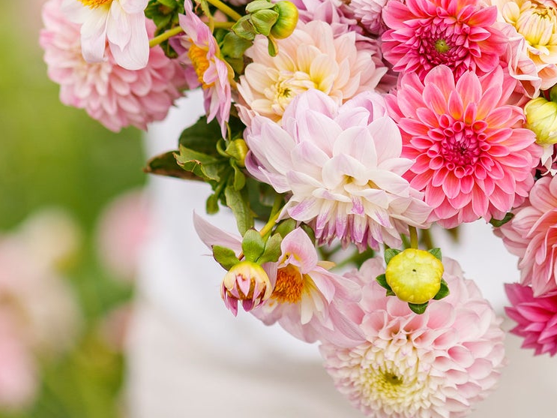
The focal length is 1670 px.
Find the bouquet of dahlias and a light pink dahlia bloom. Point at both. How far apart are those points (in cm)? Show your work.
Bouquet of dahlias: pixel (441, 24), depth ≈ 85.9 cm
Light pink dahlia bloom: pixel (338, 168), depth ≈ 83.1 cm
Difference in the image plane ≈ 8.9 cm
Depth difference = 85.9 − 83.1 = 2.8 cm
Total distance = √(difference in the image plane² + depth difference²) = √(8.9² + 2.8²) = 9.3 cm
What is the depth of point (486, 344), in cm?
89.7
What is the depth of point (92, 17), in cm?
88.1
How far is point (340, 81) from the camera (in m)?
0.87
